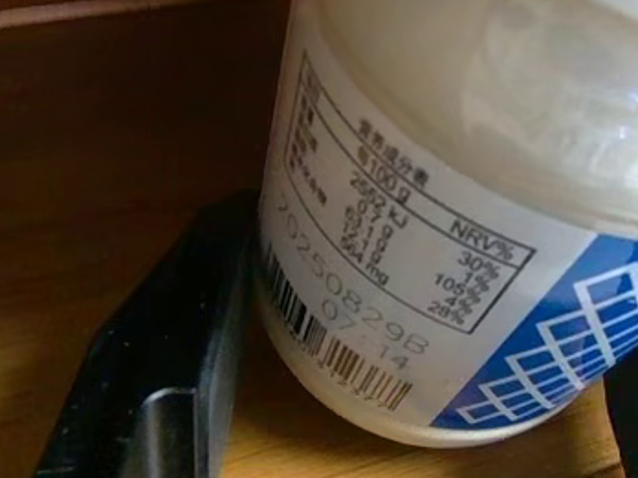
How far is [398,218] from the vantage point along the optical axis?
0.219ft

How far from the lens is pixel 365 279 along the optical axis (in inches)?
2.95

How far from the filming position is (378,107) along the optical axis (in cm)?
6.1

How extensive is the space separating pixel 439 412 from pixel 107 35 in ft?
0.386

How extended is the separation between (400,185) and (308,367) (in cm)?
3.6

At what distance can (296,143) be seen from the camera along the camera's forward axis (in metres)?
0.074

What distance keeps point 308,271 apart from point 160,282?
0.018m

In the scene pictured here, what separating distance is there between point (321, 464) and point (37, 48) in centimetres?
11.0

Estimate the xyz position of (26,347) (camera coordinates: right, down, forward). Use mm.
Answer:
(-45, 17, 119)

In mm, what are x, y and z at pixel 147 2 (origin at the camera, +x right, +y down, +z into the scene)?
(-40, -56, 169)

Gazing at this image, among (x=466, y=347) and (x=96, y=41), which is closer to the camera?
(x=466, y=347)

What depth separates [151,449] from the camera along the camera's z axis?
0.076m

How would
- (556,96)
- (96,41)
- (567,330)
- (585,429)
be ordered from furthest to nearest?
(96,41), (585,429), (567,330), (556,96)

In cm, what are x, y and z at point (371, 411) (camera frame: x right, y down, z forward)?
(0.7, 2.1, 9.2)

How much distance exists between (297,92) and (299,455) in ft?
0.195

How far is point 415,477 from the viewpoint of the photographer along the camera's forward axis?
107 mm

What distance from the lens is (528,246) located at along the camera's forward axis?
6.3cm

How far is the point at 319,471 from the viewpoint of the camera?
0.352 ft

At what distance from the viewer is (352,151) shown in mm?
66

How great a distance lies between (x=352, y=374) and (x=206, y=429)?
1.9 cm

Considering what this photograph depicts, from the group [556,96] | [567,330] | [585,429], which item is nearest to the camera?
[556,96]

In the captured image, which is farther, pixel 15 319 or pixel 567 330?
pixel 15 319

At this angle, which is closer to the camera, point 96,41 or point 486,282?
point 486,282
